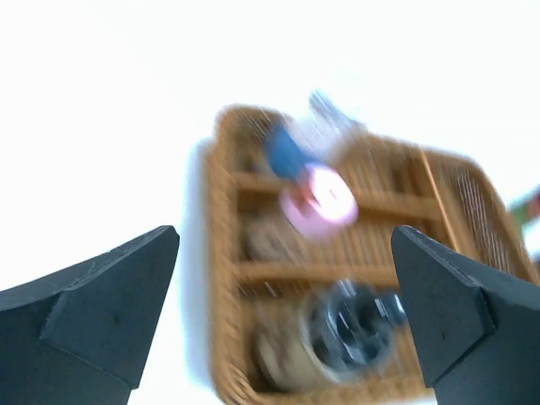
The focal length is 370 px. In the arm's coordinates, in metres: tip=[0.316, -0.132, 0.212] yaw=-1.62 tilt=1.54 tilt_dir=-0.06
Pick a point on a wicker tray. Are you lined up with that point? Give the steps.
Wicker tray: at (402, 184)
Where the gripper would land, going straight down: (180, 352)
Error right in the image ≈ 0.246 m
Error up in the image ≈ 0.234 m
Image right, in the arm's axes = (cos(yaw), sin(yaw)) = (cos(-1.62), sin(-1.62)) = (-0.049, -0.999)
Image up, in the arm's axes = (-sin(yaw), cos(yaw)) = (0.999, -0.049)
Move = error right · image right + error up · image up = 0.246 · (-0.049, -0.999) + 0.234 · (0.999, -0.049) = (0.222, -0.257) m
Goal = tip + move = (0.316, -0.132) + (0.222, -0.257) = (0.538, -0.389) m
Length of the move = √(0.222² + (-0.257)²) = 0.340 m
Lined up (within 0.02 m)? 0.340 ≥ 0.02, so no
